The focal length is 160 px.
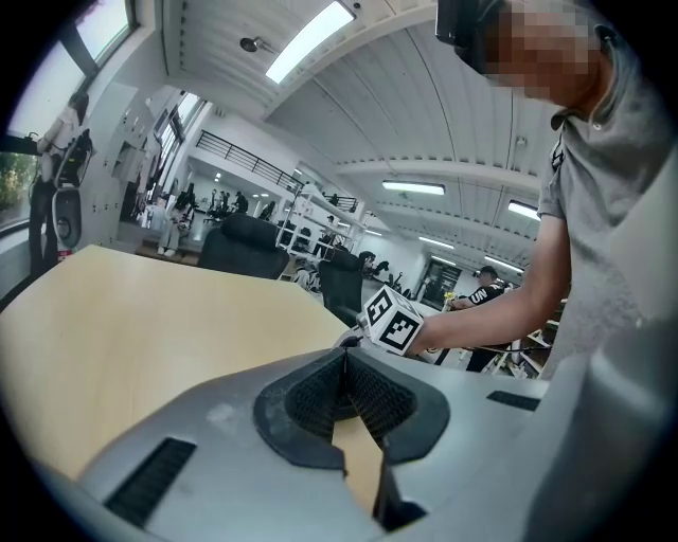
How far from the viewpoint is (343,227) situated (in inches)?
190.66

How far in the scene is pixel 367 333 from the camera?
25.4cm

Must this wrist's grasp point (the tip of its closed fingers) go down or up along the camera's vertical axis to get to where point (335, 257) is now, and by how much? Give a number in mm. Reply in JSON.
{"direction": "up", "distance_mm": 158}

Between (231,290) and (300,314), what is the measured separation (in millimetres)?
272

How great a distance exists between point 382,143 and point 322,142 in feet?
4.057

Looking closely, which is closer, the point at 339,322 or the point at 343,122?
the point at 339,322

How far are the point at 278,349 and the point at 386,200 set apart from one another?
14.696ft

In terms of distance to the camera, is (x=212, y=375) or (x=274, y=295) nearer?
(x=212, y=375)

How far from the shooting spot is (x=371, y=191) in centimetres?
390.0

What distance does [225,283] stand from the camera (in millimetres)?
539

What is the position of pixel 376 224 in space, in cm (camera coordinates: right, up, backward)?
(102.6, 134.5, -459.5)

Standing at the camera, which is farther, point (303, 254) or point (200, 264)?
point (303, 254)

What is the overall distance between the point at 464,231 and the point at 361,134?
338.4 cm

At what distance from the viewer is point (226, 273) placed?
1.998ft

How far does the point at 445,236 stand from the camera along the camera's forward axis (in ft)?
13.918

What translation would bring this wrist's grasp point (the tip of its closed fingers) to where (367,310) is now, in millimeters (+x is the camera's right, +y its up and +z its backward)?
(37, -20, -172)

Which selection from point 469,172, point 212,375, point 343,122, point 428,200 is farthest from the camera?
point 428,200

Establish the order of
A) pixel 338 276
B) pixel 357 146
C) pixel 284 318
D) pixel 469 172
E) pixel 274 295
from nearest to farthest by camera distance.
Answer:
pixel 284 318 < pixel 274 295 < pixel 338 276 < pixel 469 172 < pixel 357 146

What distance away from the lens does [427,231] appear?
4.400m

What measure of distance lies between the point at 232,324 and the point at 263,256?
1.901ft

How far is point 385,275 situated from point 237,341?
4.909 m

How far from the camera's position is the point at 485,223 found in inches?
110.11

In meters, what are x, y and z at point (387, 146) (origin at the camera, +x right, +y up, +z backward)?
(0.725, 1.989, -2.149)

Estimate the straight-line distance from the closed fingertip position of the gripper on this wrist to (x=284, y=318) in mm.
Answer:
471

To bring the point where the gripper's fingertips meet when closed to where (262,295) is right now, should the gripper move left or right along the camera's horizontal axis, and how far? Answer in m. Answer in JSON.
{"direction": "left", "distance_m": 0.323}

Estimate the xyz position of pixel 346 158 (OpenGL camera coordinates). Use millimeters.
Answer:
(103, 2330, -2932)

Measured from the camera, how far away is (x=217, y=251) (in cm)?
77.0
